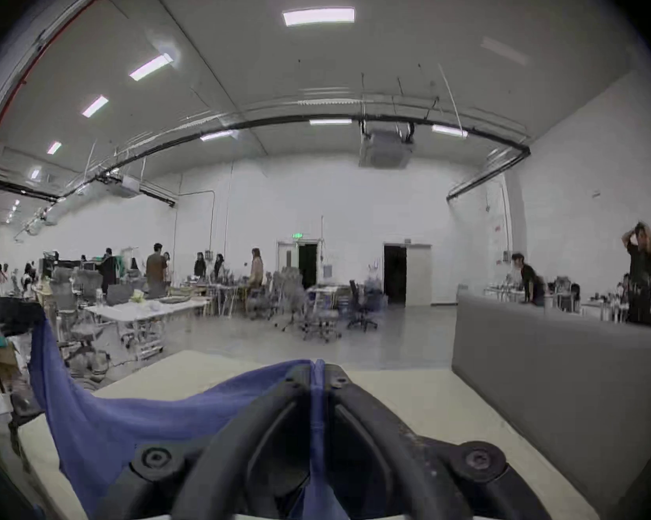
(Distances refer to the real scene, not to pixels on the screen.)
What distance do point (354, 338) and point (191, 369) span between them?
9.635 feet

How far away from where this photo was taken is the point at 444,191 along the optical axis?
6834 mm

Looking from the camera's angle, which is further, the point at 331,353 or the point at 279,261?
the point at 279,261

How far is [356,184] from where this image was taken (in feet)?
23.473

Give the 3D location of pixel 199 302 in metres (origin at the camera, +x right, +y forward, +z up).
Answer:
(-1.424, 2.241, -0.464)

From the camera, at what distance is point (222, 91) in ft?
12.549

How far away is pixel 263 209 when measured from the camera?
7402 millimetres

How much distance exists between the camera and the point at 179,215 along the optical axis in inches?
304.89

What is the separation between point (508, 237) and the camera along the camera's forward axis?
550.5 centimetres

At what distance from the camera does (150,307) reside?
1682 mm

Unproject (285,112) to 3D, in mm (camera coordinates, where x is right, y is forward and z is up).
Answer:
(-1014, 4927, 3834)

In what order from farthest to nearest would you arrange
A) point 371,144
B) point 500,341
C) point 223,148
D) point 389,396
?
point 223,148 > point 371,144 > point 389,396 > point 500,341

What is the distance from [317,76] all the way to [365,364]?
213.00 inches

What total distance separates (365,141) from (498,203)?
220.61 inches

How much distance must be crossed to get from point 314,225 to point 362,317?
382.9 centimetres

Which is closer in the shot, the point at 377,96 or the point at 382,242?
the point at 377,96

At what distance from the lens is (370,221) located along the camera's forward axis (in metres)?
7.061

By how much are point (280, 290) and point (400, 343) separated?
93.19 inches

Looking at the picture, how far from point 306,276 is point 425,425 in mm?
6549

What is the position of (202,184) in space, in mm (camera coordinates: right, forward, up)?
(-4866, 7695, 3063)

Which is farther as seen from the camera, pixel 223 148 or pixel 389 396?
pixel 223 148

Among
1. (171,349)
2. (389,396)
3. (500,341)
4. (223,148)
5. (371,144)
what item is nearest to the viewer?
(500,341)

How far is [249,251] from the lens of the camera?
24.183 feet
